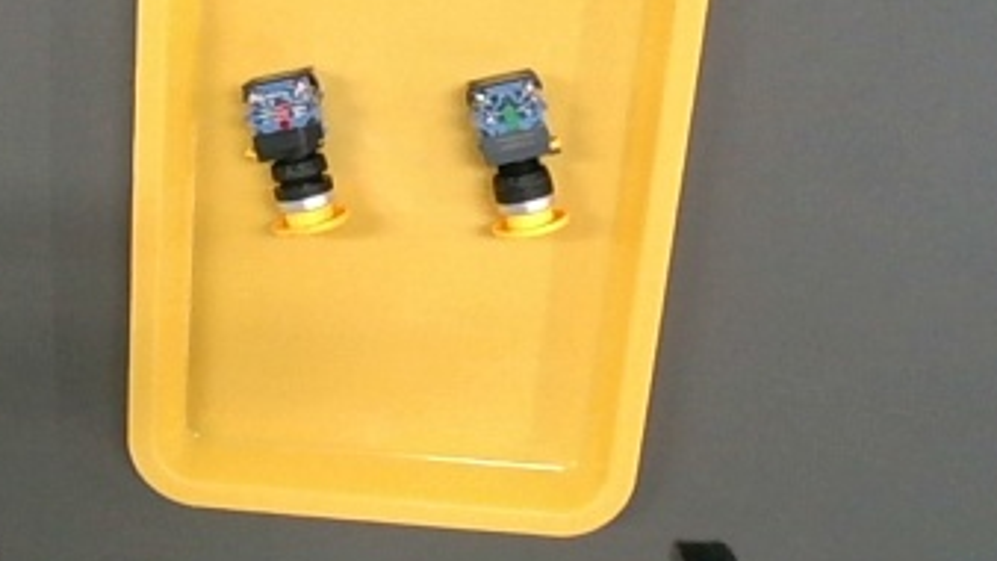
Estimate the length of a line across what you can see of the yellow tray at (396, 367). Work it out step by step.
Real size ≈ 26.4 cm
Edge pixels: (134, 172), (675, 217)
Apparent size = sqrt((675 - 134)^2 + (217 - 172)^2) = 543 px
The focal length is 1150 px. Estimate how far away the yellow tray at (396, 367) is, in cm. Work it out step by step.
Distance = focal length * real size / apparent size = 1150 * 26.4 / 543 = 55.9 cm
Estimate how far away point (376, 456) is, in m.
0.621
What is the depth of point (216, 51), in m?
0.566
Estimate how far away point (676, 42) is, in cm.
53.2
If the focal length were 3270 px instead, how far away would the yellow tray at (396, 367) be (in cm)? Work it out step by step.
Distance = focal length * real size / apparent size = 3270 * 26.4 / 543 = 159.0 cm
